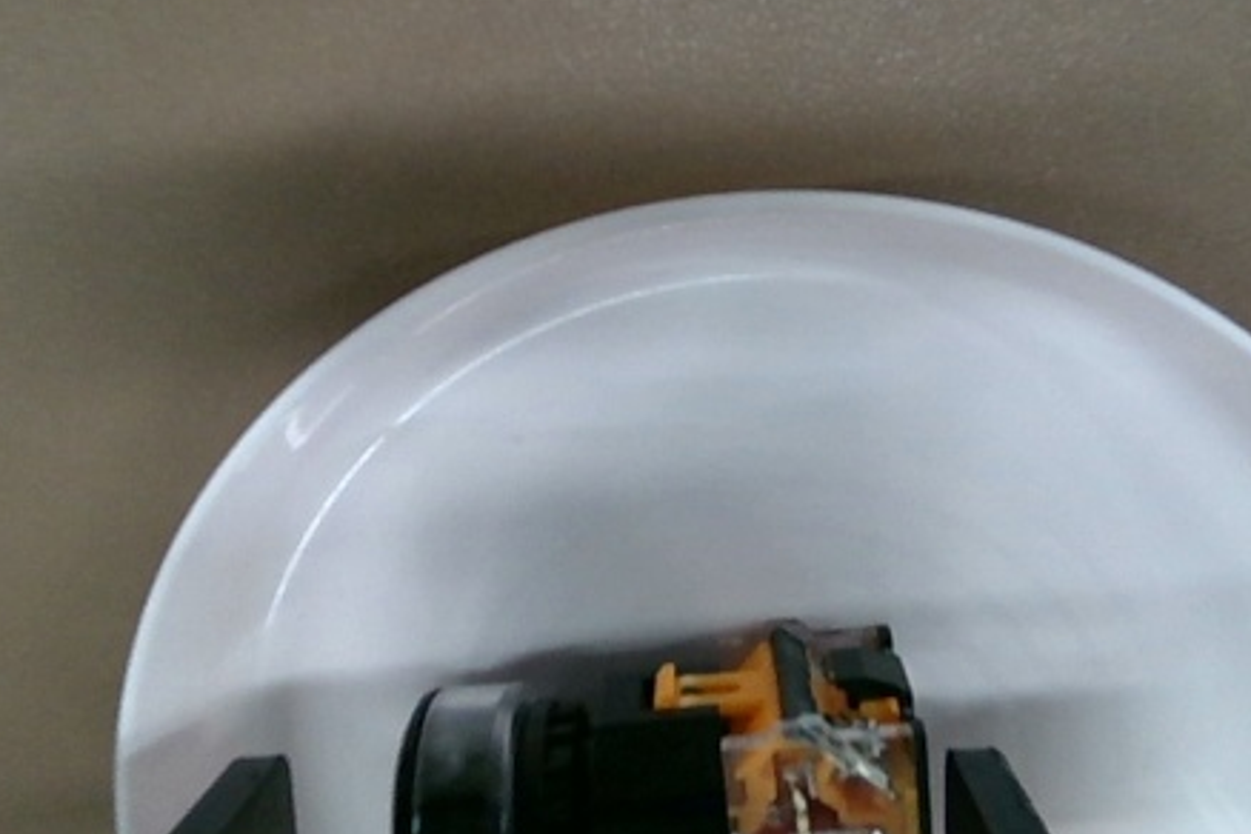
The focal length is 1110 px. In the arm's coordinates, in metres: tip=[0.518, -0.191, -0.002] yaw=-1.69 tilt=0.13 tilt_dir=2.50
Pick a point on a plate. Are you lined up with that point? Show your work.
Plate: at (664, 424)
Spot straight below the gripper: (619, 772)
Offset right in the image ≈ 0.008 m
Offset up in the image ≈ 0.054 m
Image right, in the arm's axes = (cos(yaw), sin(yaw)) = (cos(-1.69), sin(-1.69)) = (-0.119, -0.993)
Image up, in the arm's axes = (-sin(yaw), cos(yaw)) = (0.993, -0.119)
Move = offset right × image right + offset up × image up = 0.008 × (-0.119, -0.993) + 0.054 × (0.993, -0.119) = (0.053, -0.014) m
New position = tip + move = (0.518, -0.191) + (0.053, -0.014) = (0.571, -0.205) m
Length of the move = √(0.053² + (-0.014)²) = 0.055 m
Lined up (within 0.02 m)? 0.055 ≥ 0.02, so no
